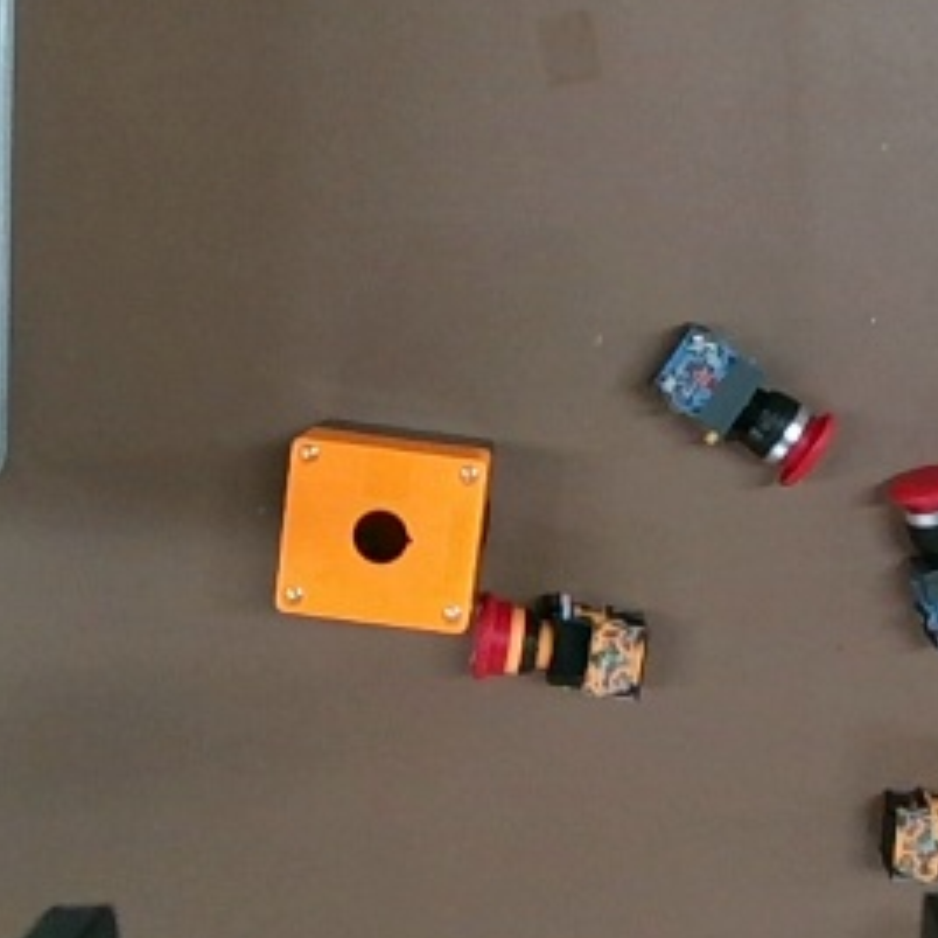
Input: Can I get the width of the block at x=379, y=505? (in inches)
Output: 3.1in.
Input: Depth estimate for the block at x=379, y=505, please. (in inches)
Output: 21.2in.
